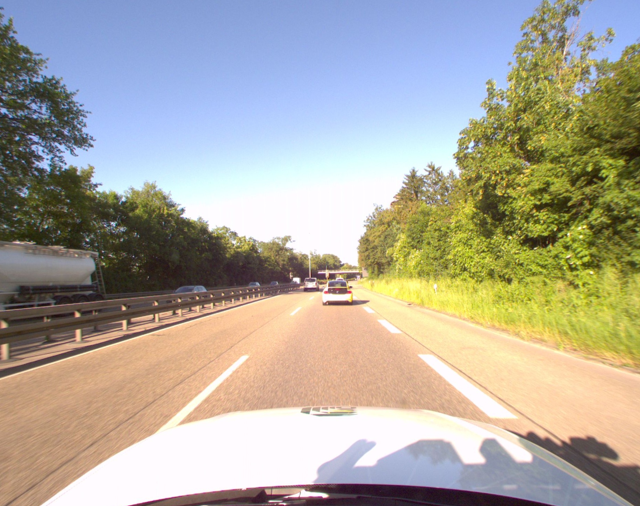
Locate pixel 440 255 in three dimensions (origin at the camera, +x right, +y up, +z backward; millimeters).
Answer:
(9580, -248, -26905)

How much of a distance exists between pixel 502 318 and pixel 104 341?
10926 mm

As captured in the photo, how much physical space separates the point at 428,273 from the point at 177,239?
1213 inches

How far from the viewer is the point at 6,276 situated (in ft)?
50.9

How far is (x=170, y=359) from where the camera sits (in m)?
6.50

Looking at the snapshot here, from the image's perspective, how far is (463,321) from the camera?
38.0 ft

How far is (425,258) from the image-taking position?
2835cm

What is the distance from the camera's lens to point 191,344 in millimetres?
7936

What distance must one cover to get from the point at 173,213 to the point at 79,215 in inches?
681

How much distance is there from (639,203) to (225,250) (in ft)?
216

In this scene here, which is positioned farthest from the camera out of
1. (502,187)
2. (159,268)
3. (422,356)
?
(159,268)

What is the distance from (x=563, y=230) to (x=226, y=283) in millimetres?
66221

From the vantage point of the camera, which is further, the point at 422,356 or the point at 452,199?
the point at 452,199

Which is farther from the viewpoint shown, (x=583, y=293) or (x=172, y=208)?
(x=172, y=208)

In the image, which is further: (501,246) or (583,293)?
(501,246)

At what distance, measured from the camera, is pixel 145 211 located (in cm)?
4199

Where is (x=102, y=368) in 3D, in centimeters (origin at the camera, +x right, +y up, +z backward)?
(-383, -202, -587)

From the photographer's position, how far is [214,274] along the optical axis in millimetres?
62347

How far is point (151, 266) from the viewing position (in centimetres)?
4327

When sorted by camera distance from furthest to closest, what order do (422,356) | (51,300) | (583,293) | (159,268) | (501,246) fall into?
(159,268), (51,300), (501,246), (583,293), (422,356)

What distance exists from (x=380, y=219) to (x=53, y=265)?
44.7 meters

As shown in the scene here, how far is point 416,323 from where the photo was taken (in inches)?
444

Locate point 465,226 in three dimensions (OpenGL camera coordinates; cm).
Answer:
(897, 155, -2103)
